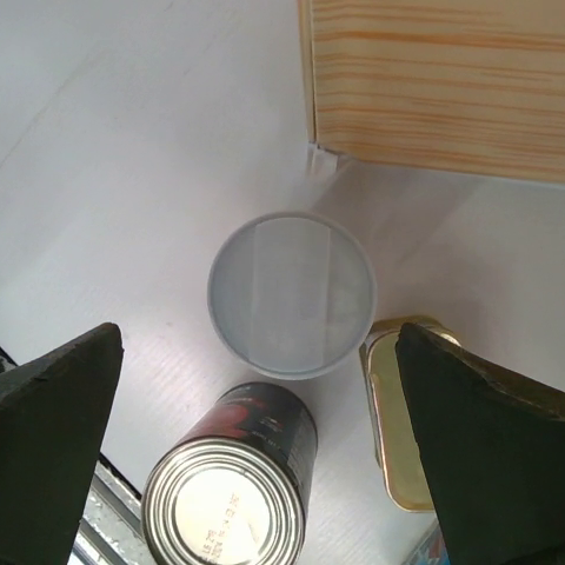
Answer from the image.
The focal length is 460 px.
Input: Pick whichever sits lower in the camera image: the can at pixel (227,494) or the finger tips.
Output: The can at pixel (227,494).
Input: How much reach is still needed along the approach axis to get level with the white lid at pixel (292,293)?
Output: 27 mm.
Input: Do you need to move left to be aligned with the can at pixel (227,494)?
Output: Yep.
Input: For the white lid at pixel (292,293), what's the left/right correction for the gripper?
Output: 13 mm right.
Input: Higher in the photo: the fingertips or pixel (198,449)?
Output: The fingertips.
